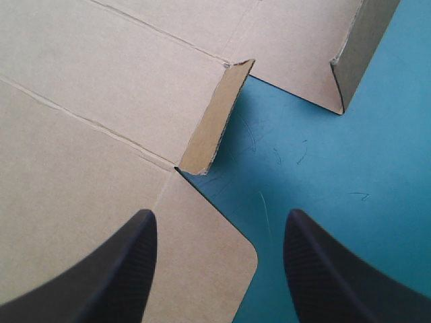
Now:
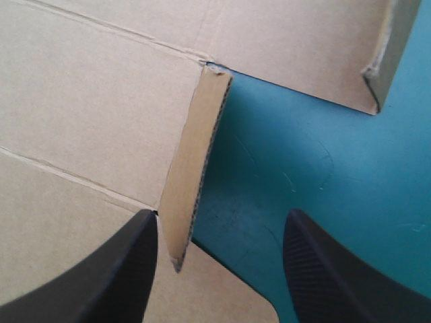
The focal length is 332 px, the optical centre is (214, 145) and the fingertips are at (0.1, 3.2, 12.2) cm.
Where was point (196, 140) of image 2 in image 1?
[217, 112]
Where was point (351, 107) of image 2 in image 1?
[326, 107]
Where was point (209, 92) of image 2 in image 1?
[232, 78]
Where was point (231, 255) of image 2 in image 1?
[227, 207]
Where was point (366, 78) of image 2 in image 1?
[331, 65]
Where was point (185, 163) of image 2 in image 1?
[208, 127]
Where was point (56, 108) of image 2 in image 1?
[113, 85]
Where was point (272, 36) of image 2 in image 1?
[277, 53]
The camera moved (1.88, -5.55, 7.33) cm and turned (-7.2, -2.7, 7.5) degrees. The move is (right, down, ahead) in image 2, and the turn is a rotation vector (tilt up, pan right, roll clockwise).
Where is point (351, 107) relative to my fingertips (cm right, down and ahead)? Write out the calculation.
Same point in image 1: (326, 107)
Lens distortion: small
Corrected for the turn = (326, 107) rotated by (7.2, 2.7, -7.5) degrees = (338, 47)
Parallax in y = 47 − 107 = -60 px
Pixels from centre = 47 − 145 = -98 px
Depth = (focal length × move down − pixels from centre × move ahead) / parallax = (332 × (-5.55) − (-98) × 7.33) / (-60) = (-1842.6 − (-718.34)) / (-60) = -1124.26 / (-60) = 18.7 cm
Right of the camera = (x − centre x) × depth / focal length = (351 − 214) × 18.7 / 332 = 7.7 cm
Down from the camera = (y − centre y) × depth / focal length = (107 − 145) × 18.7 / 332 = -2.1 cm
From the fingertips = (right, down, depth) − fingertips = (7.7, -2.1, 18.7) − (0.1, 3.2, 12.2) = (7.6, -5.3, 6.5) cm
Is that point where the fingertips would close? no
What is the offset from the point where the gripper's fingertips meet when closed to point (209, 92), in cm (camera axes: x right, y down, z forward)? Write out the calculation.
Same point in image 1: (232, 78)
Lens distortion: small
Corrected for the turn = (232, 78) rotated by (7.2, 2.7, -7.5) degrees = (237, 30)
Parallax in y = 30 − 92 = -62 px
Pixels from centre = 30 − 145 = -115 px
Depth = (focal length × move down − pixels from centre × move ahead) / parallax = (332 × (-5.55) − (-115) × 7.33) / (-62) = (-1842.6 − (-842.95)) / (-62) = -999.65 / (-62) = 16.1 cm
Right of the camera = (x − centre x) × depth / focal length = (209 − 214) × 16.1 / 332 = -0.2 cm
Down from the camera = (y − centre y) × depth / focal length = (92 − 145) × 16.1 / 332 = -2.6 cm
From the fingertips = (right, down, depth) − fingertips = (-0.2, -2.6, 16.1) − (0.1, 3.2, 12.2) = (-0.3, -5.8, 3.9) cm
Is that point where the fingertips would close? no
